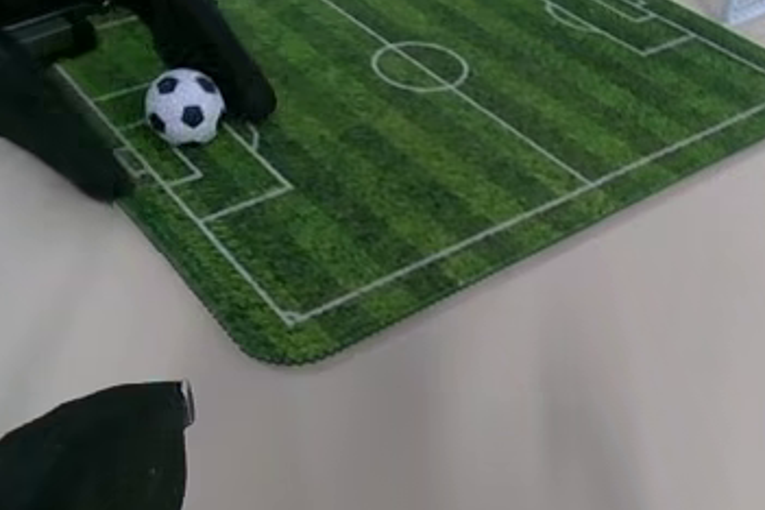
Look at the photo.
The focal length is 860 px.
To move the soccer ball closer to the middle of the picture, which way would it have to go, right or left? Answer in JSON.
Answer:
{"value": "right"}
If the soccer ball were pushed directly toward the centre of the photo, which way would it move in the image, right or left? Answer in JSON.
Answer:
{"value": "right"}
